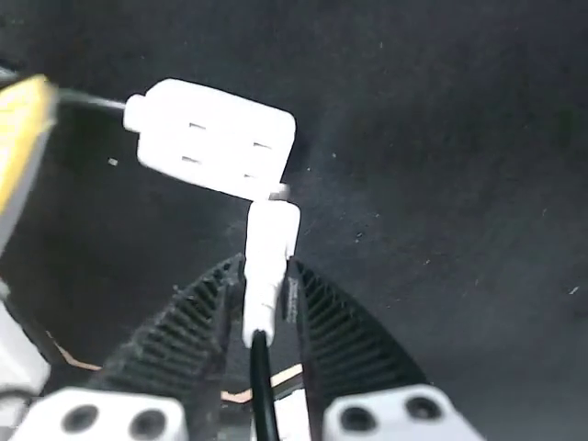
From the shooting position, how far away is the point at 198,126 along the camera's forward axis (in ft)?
0.442

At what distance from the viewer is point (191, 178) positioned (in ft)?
0.467

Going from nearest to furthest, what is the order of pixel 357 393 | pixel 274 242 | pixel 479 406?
1. pixel 357 393
2. pixel 274 242
3. pixel 479 406

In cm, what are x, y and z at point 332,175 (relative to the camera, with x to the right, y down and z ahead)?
(1.7, -1.6, 16.4)

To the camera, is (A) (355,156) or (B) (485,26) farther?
(A) (355,156)

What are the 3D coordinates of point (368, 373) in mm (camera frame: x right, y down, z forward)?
(16, 32, 85)

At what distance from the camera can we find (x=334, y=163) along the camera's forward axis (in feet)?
0.530

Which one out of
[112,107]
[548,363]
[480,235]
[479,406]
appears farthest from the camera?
[479,406]

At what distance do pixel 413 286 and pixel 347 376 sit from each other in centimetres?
11.9

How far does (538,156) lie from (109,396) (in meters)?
0.160

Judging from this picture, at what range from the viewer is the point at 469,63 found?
0.460 ft

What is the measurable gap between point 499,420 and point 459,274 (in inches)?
4.84

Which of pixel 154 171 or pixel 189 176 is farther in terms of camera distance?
pixel 154 171

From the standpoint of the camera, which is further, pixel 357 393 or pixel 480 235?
pixel 480 235

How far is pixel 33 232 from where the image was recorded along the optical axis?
18.4 centimetres

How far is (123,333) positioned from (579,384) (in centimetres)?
24.8

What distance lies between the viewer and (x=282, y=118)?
5.37 inches

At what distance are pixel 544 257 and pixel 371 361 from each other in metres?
0.134

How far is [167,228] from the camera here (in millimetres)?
180

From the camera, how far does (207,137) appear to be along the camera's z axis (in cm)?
13.5

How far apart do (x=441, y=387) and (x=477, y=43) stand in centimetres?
18.2

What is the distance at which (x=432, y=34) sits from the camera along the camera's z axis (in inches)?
5.35

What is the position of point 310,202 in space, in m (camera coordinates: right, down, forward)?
(0.009, -0.005, 0.171)
